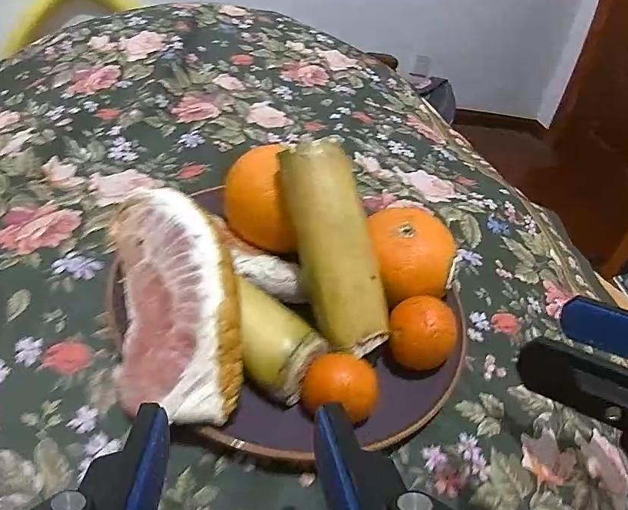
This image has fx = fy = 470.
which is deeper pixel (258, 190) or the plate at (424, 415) Pixel (258, 190).
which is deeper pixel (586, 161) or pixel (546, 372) Pixel (586, 161).
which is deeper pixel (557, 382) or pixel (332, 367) Pixel (332, 367).
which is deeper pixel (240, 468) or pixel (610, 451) Pixel (610, 451).
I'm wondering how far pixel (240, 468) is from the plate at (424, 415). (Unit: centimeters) 9 centimetres.
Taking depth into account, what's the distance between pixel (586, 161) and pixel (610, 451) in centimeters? 214 centimetres.
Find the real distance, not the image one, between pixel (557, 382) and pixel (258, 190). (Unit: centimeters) 18 centimetres.
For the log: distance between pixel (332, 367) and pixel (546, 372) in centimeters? 9 centimetres.
